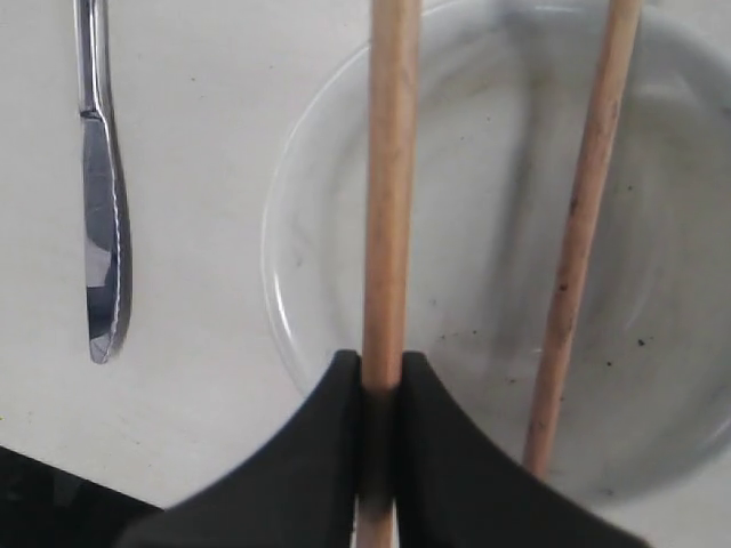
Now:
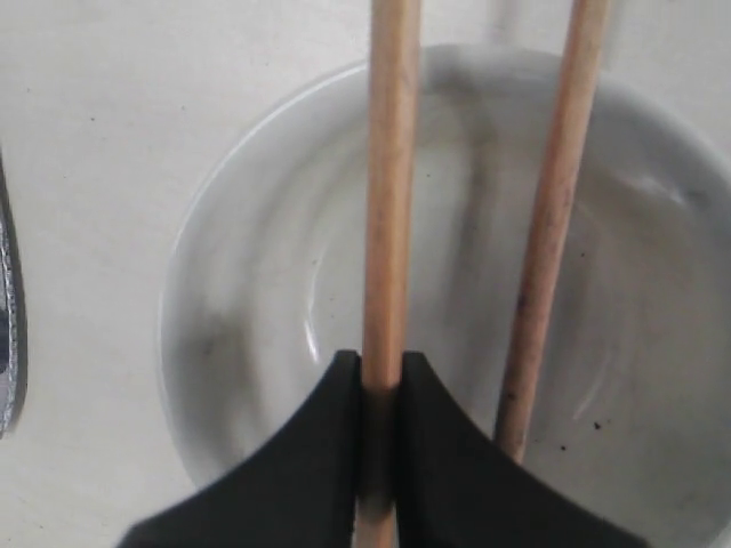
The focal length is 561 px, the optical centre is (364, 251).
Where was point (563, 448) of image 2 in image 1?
[609, 363]
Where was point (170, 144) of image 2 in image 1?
[259, 99]
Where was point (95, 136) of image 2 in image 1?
[195, 94]
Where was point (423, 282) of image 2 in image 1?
[482, 215]
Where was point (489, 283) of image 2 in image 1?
[543, 214]
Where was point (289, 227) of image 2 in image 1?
[365, 165]
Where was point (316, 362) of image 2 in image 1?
hidden
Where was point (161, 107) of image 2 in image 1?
[252, 67]
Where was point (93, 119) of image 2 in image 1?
[193, 79]
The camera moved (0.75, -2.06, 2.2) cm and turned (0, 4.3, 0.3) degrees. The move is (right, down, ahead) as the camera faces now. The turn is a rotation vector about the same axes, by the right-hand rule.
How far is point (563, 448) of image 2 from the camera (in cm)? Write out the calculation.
Same point in image 1: (609, 363)
Lens distortion: small
Without the rotation = (609, 363) rotated by (0, -4.3, -0.3) degrees = (561, 359)
Shift in y = 359 - 448 = -89 px
Pixels from centre = 359 - 251 = 108 px
Depth = (focal length × move down - pixels from centre × move ahead) / shift = (561 × (-2.06) - 108 × 2.2) / (-89) = (-1155.66 - 237.6) / (-89) = -1393.26 / (-89) = 15.7 cm
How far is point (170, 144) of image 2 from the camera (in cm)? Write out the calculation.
Same point in image 1: (259, 99)
Lens distortion: small
Without the rotation = (259, 99) rotated by (0, -4.3, -0.3) degrees = (214, 97)
Shift in y = 97 - 144 = -47 px
Pixels from centre = 97 - 251 = -154 px
Depth = (focal length × move down - pixels from centre × move ahead) / shift = (561 × (-2.06) - (-154) × 2.2) / (-47) = (-1155.66 - (-338.8)) / (-47) = -816.86 / (-47) = 17.4 cm
